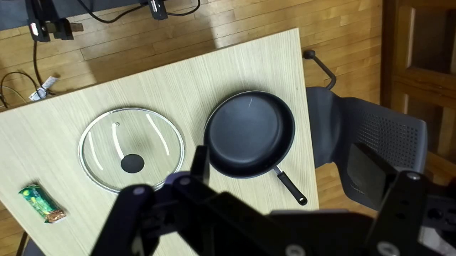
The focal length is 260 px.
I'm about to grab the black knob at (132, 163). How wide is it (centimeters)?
5.8 cm
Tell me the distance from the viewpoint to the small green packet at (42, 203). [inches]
27.9 in
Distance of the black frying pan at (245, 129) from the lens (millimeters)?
806 mm
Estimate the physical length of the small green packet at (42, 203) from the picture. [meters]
0.129 m
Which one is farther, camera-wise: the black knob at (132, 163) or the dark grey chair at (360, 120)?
The dark grey chair
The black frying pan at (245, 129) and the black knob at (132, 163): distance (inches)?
13.4 in
